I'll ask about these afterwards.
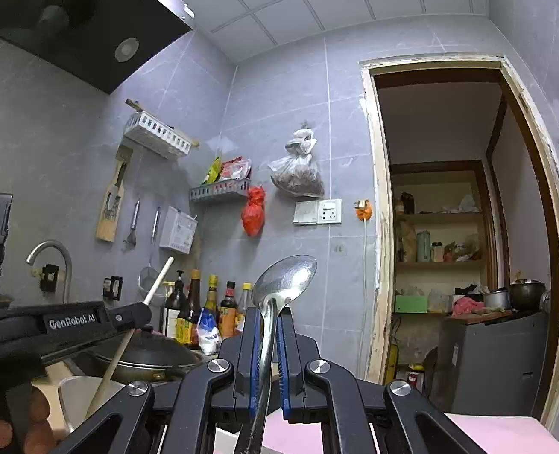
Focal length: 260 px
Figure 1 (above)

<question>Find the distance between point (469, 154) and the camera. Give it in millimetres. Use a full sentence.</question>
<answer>The camera sees point (469, 154) at a depth of 1736 mm.</answer>
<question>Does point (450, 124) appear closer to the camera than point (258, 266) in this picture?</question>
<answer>no</answer>
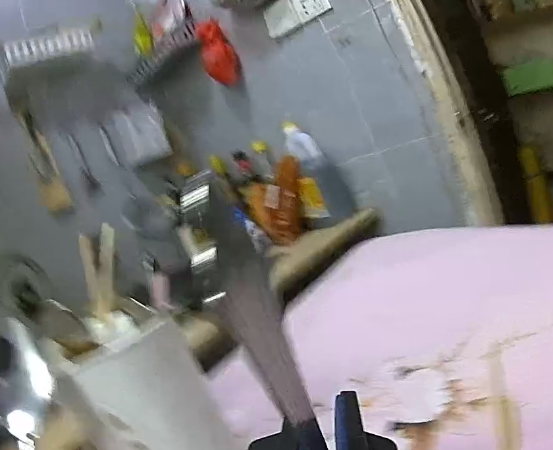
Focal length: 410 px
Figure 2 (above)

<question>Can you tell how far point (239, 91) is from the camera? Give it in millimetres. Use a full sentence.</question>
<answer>Looking through the camera, point (239, 91) is about 1049 mm away.</answer>
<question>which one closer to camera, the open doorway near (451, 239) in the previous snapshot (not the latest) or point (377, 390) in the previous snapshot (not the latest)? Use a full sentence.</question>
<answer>Between the open doorway near (451, 239) in the previous snapshot (not the latest) and point (377, 390) in the previous snapshot (not the latest), the one closer to the camera is point (377, 390) in the previous snapshot (not the latest).</answer>
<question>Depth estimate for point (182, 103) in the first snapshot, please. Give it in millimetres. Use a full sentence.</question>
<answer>Point (182, 103) in the first snapshot has a depth from the camera of 1069 mm.</answer>
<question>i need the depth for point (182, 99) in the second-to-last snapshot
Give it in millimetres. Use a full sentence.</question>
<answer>The scene depth at point (182, 99) in the second-to-last snapshot is 1071 mm.</answer>
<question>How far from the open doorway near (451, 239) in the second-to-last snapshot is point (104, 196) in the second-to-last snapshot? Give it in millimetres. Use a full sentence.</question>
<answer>The straight-line distance between point (104, 196) in the second-to-last snapshot and the open doorway near (451, 239) in the second-to-last snapshot is 2259 mm.</answer>
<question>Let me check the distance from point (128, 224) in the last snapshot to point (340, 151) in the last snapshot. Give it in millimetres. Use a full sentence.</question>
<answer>The segment joining point (128, 224) in the last snapshot and point (340, 151) in the last snapshot has a length of 586 mm.</answer>
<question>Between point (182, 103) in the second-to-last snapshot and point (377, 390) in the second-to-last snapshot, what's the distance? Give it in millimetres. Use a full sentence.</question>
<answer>Measured in 3D, the distance from point (182, 103) in the second-to-last snapshot to point (377, 390) in the second-to-last snapshot is 1276 mm.</answer>
